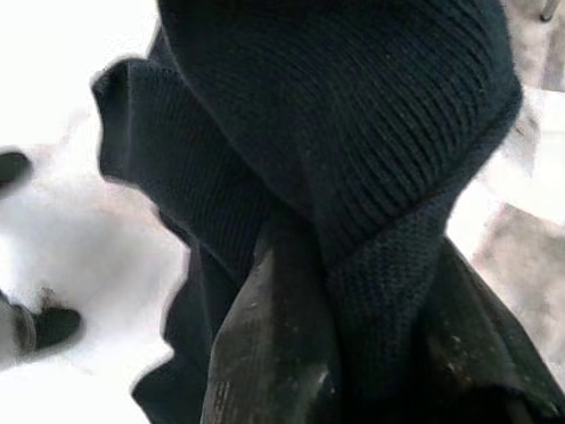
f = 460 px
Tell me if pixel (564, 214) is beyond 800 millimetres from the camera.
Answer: yes
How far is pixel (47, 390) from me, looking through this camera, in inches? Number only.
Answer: 28.3
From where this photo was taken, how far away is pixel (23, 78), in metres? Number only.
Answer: 0.796
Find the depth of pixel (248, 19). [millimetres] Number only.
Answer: 67
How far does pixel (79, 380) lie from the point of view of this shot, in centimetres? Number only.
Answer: 72.8
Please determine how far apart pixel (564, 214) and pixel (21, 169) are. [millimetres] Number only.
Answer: 1082
